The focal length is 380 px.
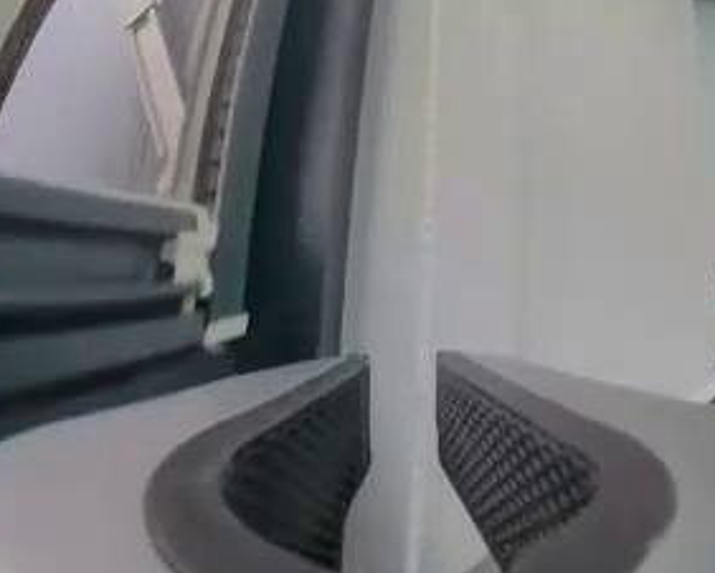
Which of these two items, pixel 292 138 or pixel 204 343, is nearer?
pixel 204 343

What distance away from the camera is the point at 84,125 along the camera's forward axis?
0.245 metres

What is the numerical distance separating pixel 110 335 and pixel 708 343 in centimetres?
29.5

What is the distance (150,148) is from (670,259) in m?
0.326

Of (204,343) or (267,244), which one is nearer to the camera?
(204,343)

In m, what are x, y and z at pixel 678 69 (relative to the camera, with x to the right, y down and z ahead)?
(0.199, -0.123, 0.160)

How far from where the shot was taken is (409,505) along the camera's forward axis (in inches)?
9.62

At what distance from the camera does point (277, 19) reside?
17.9cm

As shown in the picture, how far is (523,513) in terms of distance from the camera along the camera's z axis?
0.284 feet

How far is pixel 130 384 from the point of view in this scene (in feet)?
0.528

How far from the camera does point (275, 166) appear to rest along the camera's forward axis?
21.2 centimetres

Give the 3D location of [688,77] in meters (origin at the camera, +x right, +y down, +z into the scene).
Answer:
(0.205, -0.117, 0.158)

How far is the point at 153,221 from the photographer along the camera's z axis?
0.148 metres

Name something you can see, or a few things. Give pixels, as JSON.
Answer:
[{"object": "chain", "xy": [427, 112]}]

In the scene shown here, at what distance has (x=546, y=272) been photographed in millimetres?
206

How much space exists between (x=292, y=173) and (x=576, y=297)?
17.8 centimetres

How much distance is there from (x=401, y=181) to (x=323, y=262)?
0.071 metres

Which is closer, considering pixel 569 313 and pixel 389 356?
pixel 569 313
